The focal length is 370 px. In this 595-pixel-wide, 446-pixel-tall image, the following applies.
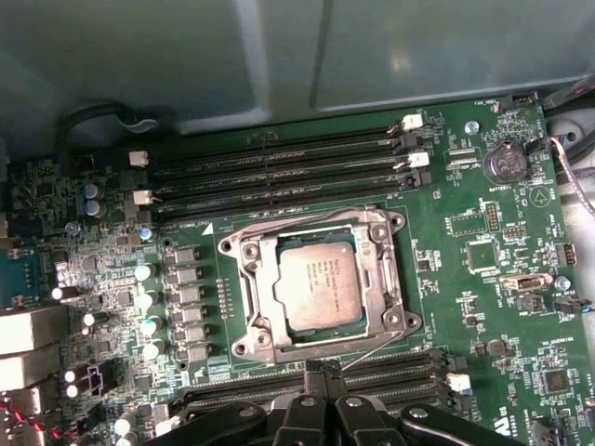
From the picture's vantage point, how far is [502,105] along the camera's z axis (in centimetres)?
20.7

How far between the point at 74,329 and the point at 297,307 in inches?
4.75

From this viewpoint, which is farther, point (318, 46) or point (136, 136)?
point (136, 136)

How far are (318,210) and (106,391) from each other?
14.4 centimetres

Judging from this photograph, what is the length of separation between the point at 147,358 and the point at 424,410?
0.467 ft

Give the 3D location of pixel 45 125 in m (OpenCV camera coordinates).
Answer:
(-0.117, -0.047, 0.169)

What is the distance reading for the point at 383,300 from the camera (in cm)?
19.4

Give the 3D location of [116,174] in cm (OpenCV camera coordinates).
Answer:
(-10.0, -3.0, 20.2)

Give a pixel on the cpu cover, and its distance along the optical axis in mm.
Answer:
(382,280), 196 mm

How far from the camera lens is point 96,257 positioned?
19.9 centimetres

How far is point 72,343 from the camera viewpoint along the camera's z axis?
195 millimetres

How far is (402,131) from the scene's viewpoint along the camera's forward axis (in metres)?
0.199

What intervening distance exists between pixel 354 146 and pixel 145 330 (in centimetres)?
14.8

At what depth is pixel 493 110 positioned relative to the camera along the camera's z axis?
0.691 ft

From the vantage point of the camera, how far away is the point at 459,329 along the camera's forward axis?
0.201 meters

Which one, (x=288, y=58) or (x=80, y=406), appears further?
(x=80, y=406)

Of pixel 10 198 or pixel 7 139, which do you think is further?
pixel 10 198

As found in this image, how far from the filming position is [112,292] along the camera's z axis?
19.8 centimetres
